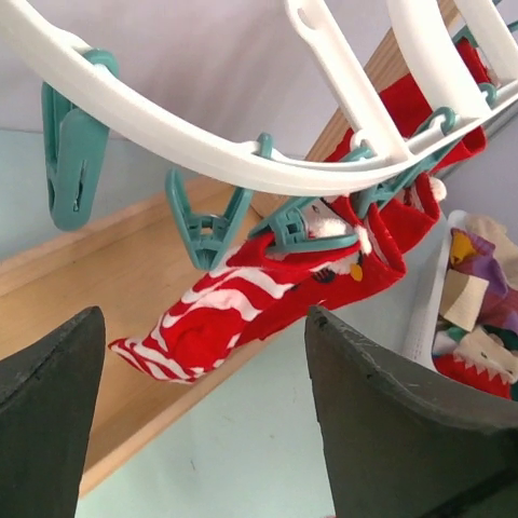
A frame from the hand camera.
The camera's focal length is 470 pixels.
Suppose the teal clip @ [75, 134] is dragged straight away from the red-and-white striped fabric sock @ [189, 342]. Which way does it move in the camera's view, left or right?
left
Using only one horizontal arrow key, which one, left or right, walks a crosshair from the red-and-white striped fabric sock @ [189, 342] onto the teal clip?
left
